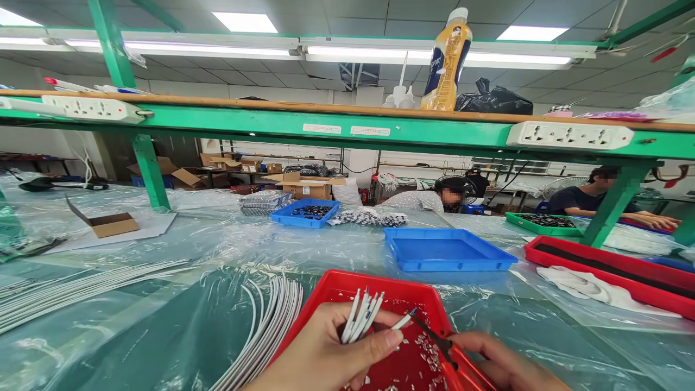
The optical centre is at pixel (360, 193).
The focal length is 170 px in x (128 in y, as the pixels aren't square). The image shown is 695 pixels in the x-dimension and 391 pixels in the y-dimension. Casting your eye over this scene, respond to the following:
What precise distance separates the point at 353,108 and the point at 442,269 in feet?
1.96

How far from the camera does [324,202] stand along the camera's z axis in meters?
1.06

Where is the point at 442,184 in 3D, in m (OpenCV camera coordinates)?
(0.606, -0.092, 1.257)

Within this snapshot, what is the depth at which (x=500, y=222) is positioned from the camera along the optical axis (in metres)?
1.02

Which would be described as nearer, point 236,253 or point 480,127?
point 480,127

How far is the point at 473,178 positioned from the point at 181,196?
3.20m

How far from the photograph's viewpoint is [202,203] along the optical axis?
3.111ft

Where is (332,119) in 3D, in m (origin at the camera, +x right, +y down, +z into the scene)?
(-0.053, -0.190, 0.325)

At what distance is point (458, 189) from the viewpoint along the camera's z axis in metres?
1.19

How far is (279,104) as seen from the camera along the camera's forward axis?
1.032 feet

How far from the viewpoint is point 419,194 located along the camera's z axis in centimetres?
121.1

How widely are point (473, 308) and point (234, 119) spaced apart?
0.73 m

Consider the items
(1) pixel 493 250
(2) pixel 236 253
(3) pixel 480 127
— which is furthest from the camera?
(1) pixel 493 250

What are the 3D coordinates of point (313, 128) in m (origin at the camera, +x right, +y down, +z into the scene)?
(-0.091, -0.169, 0.330)

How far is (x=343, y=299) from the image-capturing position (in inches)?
14.96

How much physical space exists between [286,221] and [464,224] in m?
0.94

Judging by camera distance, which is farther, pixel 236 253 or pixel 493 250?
pixel 493 250

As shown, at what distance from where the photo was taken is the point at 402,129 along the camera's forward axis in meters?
0.32

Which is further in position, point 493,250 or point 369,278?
point 493,250

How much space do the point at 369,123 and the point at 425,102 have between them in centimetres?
12.5

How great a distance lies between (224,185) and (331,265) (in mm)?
4124

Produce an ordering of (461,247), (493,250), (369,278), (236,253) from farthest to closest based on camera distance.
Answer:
(461,247)
(493,250)
(236,253)
(369,278)

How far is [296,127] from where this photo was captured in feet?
1.09
